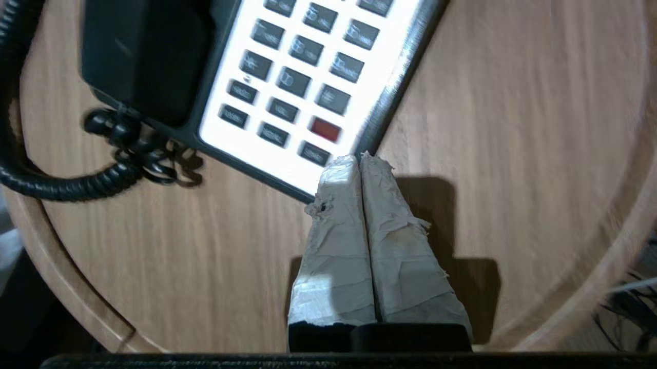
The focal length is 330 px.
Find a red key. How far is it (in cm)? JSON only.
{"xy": [326, 128], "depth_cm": 15.6}
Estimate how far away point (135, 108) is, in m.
0.152
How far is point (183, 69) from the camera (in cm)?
15.4
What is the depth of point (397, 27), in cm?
14.3
